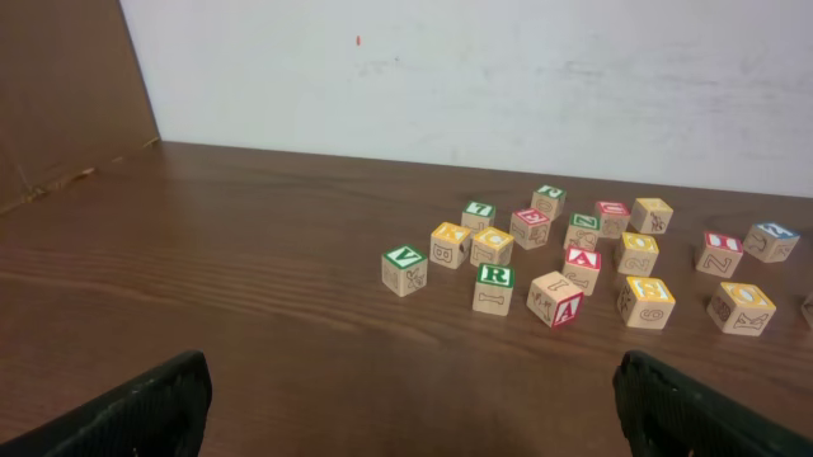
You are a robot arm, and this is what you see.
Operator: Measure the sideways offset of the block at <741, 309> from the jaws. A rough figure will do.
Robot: 26 cm to the right
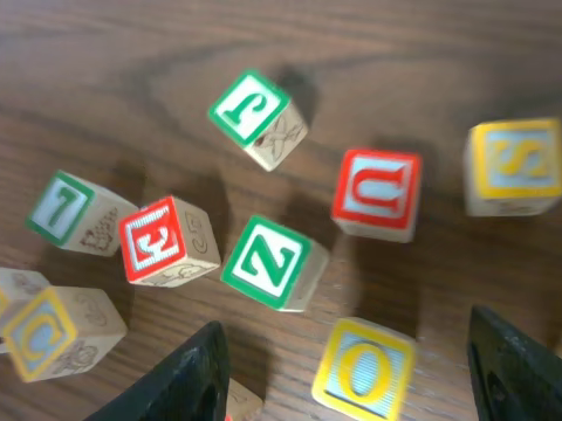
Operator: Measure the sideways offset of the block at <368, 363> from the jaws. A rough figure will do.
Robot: 1 cm to the right
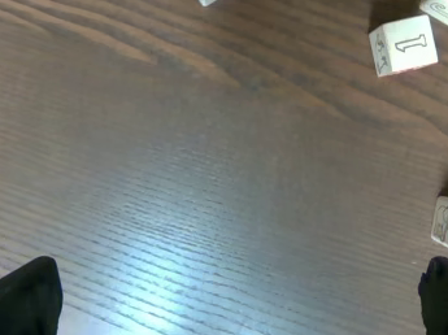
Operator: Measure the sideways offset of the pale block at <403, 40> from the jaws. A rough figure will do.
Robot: 10 cm to the right
